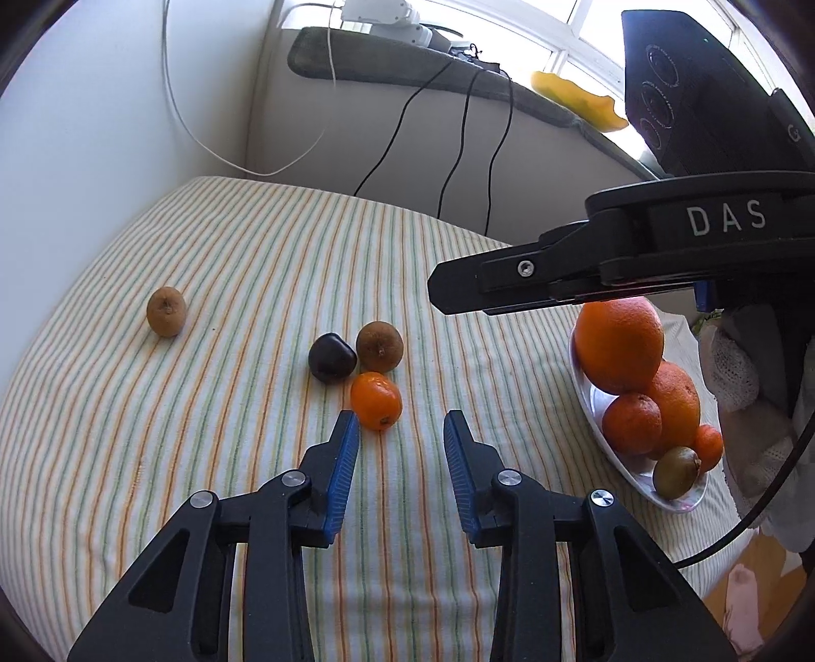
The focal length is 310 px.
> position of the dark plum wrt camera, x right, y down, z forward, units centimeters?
-3.4, 1.0, 14.7
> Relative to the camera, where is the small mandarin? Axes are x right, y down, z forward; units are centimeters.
-1.1, 2.8, 13.7
